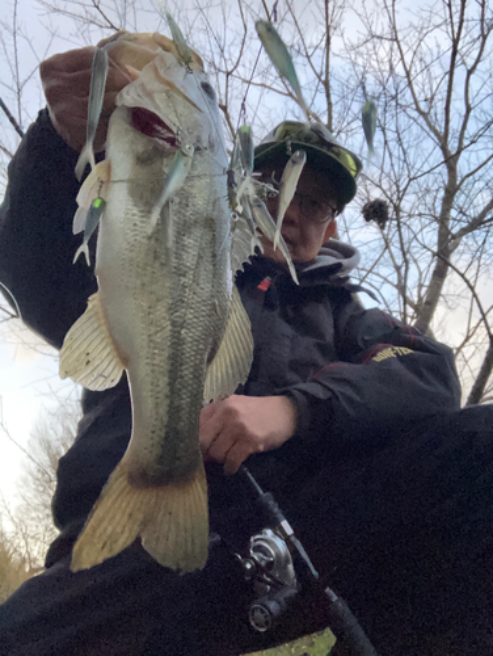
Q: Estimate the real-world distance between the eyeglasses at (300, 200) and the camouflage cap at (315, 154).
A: Roughly 8 centimeters in a straight line.
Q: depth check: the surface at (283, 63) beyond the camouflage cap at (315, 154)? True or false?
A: false
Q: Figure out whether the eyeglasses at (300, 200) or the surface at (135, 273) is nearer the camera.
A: It looks like the surface at (135, 273) is nearer.
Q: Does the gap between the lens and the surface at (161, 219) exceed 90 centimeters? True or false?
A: false
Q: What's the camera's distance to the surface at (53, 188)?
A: Looks like 72 centimeters.
